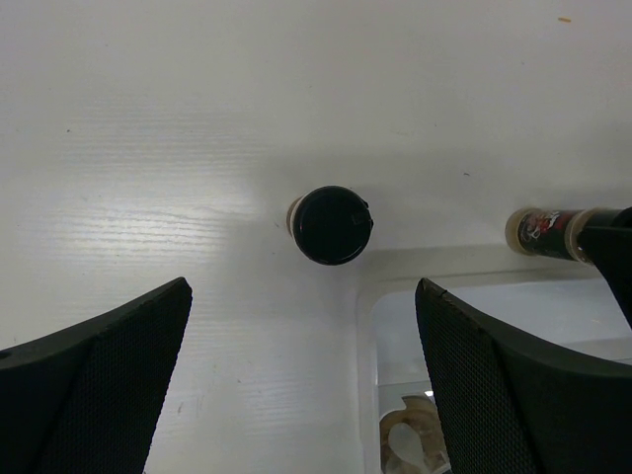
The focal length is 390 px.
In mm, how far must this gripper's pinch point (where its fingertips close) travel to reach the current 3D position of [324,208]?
60

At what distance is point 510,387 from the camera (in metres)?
0.075

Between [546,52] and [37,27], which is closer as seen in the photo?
[37,27]

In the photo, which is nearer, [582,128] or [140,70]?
[140,70]

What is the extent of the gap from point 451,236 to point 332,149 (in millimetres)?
120

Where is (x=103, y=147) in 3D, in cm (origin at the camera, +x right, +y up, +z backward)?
(-15.5, 6.8, -28.0)

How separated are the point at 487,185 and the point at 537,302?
0.110 m

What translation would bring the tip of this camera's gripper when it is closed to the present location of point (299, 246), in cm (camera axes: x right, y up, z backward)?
(-0.2, 1.4, -5.0)

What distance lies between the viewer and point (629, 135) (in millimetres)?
329

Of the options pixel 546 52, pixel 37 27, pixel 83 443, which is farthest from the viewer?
pixel 546 52

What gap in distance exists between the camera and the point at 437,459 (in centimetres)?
28.2

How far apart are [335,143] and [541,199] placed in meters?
0.181

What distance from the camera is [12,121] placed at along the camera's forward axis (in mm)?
272

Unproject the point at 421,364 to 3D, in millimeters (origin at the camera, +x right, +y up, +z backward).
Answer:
(87, -103, -319)

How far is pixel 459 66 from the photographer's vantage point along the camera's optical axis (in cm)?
30.7

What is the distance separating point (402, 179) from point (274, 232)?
0.360ft

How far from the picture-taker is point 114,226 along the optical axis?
0.935ft

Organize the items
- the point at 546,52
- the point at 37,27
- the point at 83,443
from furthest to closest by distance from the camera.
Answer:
the point at 546,52, the point at 37,27, the point at 83,443

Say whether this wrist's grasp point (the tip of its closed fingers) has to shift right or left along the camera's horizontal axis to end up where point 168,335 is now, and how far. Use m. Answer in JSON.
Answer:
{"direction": "left", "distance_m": 0.042}

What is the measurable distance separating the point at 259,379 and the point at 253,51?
25.2 centimetres

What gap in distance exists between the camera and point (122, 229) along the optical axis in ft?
0.938

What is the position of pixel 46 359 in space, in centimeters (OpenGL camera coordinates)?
(-5.1, -2.3, -7.3)

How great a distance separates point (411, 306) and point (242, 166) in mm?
174

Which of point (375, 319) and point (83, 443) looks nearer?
point (83, 443)

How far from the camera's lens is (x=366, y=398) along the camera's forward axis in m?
0.301

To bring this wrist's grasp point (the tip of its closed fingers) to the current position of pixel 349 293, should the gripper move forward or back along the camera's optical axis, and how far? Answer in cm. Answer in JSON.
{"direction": "forward", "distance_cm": 16.0}

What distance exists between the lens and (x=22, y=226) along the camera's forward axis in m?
0.278
